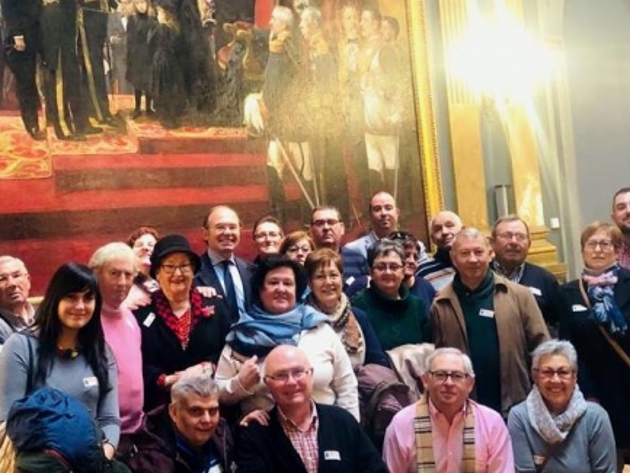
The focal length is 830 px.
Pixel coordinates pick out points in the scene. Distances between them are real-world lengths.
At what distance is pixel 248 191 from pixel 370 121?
1346 millimetres

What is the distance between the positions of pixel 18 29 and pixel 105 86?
2.19 ft

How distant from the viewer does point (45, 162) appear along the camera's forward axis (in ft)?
17.2

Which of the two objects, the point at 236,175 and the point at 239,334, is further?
the point at 236,175

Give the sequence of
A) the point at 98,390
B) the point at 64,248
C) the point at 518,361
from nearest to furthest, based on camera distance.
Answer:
the point at 98,390
the point at 518,361
the point at 64,248

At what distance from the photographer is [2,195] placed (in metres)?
5.04

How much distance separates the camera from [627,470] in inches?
235

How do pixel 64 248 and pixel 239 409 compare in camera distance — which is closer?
pixel 239 409

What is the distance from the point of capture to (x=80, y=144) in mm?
5375

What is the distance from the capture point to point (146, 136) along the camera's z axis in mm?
5677

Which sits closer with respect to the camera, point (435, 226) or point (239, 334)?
point (239, 334)

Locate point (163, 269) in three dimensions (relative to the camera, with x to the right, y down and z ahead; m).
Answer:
(-0.69, 0.15, 3.76)

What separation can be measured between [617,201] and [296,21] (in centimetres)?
292

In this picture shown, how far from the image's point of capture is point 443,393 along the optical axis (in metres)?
3.34

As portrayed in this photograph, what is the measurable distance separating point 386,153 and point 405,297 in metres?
2.91

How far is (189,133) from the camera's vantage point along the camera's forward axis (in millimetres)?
5907

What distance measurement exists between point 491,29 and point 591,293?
13.0ft

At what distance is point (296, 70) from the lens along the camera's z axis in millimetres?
6523

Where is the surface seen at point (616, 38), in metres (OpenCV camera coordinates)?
(3.27, -2.16, 9.20)

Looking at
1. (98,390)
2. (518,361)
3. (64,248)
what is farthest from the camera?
(64,248)

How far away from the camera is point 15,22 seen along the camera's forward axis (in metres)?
5.11

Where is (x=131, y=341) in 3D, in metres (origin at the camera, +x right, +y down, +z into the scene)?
(-0.81, 0.46, 3.61)

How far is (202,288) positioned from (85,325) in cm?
82
